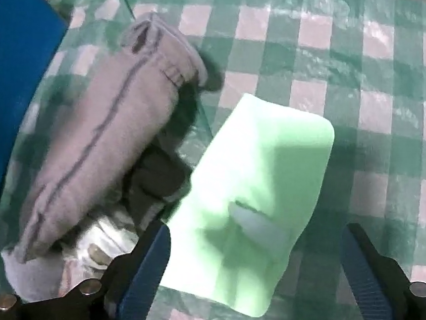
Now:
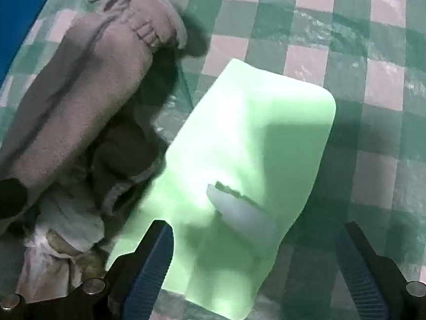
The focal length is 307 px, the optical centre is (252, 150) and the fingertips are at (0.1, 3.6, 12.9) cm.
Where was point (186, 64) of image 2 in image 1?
[204, 98]
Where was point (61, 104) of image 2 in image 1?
[104, 136]
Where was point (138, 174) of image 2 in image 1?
[171, 195]
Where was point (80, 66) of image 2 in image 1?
[118, 103]
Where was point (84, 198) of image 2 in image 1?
[122, 217]
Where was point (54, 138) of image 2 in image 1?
[99, 165]
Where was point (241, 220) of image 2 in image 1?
[257, 231]
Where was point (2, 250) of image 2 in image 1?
[42, 265]
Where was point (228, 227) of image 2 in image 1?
[247, 238]
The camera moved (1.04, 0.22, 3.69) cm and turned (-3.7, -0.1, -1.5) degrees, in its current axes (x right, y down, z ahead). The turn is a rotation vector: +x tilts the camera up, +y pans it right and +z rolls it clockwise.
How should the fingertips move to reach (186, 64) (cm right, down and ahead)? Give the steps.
In image 1: (204, 98)
Lens distortion: too large to triangulate
Estimated depth ≈ 22.4 cm
Right of the camera ≈ -5.0 cm
Down from the camera ≈ -6.5 cm
From the fingertips = (right, down, depth) − fingertips = (-5.0, -6.5, 22.4) − (0.1, 3.6, 12.9) = (-5.1, -10.1, 9.5) cm
Between the fingers? no
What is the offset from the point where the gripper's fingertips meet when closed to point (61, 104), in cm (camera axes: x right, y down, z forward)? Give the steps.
In image 1: (104, 136)
Lens distortion: too large to triangulate
Estimated depth ≈ 14.3 cm
Right of the camera ≈ -10.5 cm
Down from the camera ≈ -2.5 cm
From the fingertips = (right, down, depth) − fingertips = (-10.5, -2.5, 14.3) − (0.1, 3.6, 12.9) = (-10.6, -6.1, 1.4) cm
Between the fingers? no
